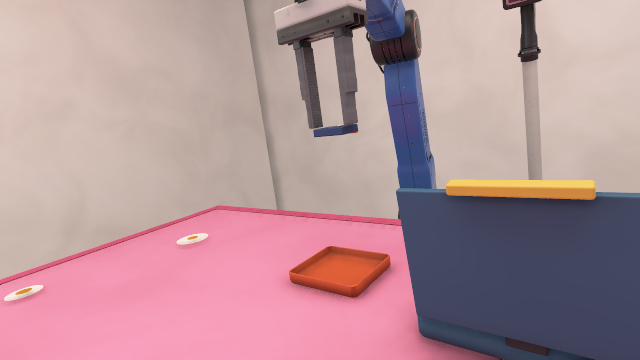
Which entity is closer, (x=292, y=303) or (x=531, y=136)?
(x=292, y=303)

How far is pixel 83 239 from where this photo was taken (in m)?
1.899

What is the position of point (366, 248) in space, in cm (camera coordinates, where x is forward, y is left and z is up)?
(67.8, -8.9, -13.2)

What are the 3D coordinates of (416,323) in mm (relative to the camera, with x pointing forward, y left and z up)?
(427, -117, -174)

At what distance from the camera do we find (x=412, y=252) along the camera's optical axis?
0.361 meters

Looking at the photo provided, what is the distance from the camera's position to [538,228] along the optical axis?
0.282 m

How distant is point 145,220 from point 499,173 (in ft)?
6.911

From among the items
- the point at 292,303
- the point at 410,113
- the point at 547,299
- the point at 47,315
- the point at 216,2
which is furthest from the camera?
the point at 216,2

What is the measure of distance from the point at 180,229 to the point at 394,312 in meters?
0.727

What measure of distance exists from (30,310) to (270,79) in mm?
2467

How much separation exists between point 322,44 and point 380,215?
127.6 cm

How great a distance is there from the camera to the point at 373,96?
233.6cm

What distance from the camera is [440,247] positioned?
1.115 ft

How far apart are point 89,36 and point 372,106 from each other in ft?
5.542

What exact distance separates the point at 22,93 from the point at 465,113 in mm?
2285

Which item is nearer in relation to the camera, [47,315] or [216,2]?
[47,315]

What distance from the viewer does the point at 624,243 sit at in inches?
9.91

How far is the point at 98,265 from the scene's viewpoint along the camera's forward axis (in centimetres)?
78.8

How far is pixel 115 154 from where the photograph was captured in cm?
202.5

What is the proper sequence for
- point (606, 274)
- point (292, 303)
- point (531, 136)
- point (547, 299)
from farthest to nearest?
point (531, 136) > point (292, 303) > point (547, 299) > point (606, 274)

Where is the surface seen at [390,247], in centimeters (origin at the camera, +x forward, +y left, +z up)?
(66.7, -13.3, -12.8)

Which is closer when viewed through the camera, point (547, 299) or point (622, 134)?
point (547, 299)

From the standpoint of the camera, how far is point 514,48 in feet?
5.922
